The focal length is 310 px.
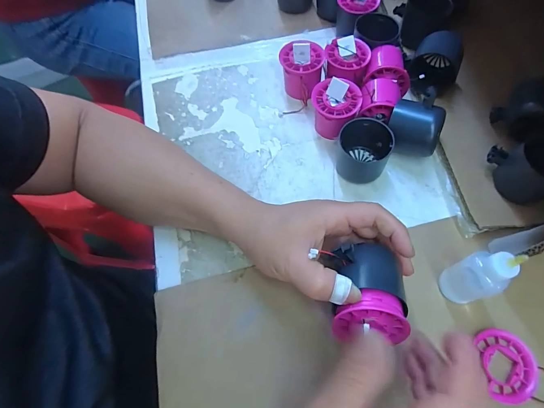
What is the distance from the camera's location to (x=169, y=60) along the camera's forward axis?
0.458 meters

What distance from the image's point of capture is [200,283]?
0.314 meters

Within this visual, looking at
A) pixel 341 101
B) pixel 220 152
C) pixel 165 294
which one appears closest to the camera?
pixel 165 294

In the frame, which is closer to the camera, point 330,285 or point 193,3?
point 330,285

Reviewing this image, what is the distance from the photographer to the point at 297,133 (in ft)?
1.262

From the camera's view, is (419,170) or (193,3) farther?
(193,3)

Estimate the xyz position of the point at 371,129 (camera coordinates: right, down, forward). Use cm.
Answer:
(11.1, -8.3, 33.2)

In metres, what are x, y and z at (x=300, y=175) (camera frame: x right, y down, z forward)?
(0.035, -0.034, 0.359)

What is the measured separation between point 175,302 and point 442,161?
32.5cm

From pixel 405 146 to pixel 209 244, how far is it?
24.4 centimetres

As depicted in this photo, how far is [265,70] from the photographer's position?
0.433 m

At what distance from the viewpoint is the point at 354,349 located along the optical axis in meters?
0.175

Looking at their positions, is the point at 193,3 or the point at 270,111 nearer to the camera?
the point at 270,111

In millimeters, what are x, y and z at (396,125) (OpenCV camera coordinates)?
(139, -87, 329)

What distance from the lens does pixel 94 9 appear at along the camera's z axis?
2.498 ft

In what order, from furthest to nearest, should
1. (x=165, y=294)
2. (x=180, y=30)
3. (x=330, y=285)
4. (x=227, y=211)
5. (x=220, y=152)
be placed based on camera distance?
(x=180, y=30)
(x=220, y=152)
(x=165, y=294)
(x=227, y=211)
(x=330, y=285)

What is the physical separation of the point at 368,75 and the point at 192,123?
226 millimetres

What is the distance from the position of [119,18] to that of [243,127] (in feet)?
2.045

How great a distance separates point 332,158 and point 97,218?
560 mm

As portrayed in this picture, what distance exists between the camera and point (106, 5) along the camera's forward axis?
2.533 feet

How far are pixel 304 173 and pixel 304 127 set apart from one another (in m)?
0.066

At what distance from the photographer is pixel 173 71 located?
1.469 ft

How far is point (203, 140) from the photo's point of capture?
0.393 metres
